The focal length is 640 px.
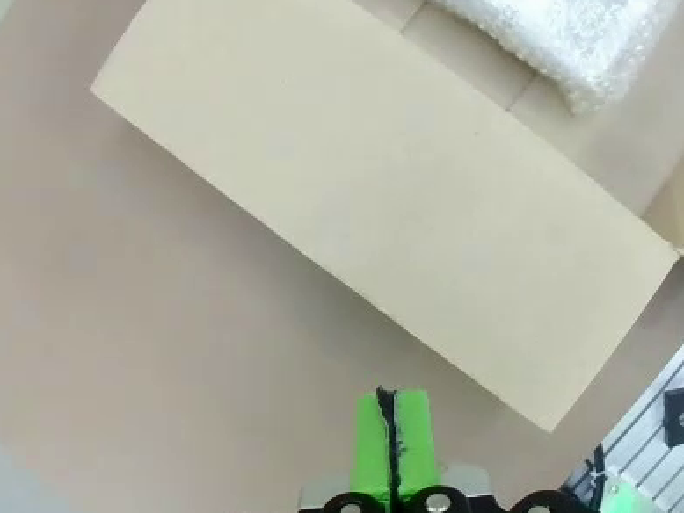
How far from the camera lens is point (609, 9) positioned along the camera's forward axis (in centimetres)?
35.6

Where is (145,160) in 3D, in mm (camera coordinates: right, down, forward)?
(-141, -69, 440)

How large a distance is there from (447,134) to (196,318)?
0.753 feet

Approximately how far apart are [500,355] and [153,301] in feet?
0.82

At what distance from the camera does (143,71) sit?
1.041 ft

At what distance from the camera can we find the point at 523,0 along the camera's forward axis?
0.36m

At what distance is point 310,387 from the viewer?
45.4 centimetres

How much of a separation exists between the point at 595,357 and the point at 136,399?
1.044ft

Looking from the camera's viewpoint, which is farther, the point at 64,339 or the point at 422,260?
the point at 64,339

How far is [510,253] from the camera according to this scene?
324 mm

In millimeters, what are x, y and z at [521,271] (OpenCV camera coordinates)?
(94, 8, 325)

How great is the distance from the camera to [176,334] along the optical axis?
0.45 m

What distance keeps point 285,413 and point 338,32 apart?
271 mm

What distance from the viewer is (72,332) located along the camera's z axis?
1.453 feet

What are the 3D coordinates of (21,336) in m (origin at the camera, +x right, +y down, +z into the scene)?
(-0.243, 0.061, 0.441)

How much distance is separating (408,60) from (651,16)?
0.581 ft

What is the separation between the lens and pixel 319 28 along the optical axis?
0.32 meters

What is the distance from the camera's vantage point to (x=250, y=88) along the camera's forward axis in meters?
0.32

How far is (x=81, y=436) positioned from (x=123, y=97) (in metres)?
0.27

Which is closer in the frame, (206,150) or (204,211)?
(206,150)

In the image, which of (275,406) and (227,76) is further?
(275,406)
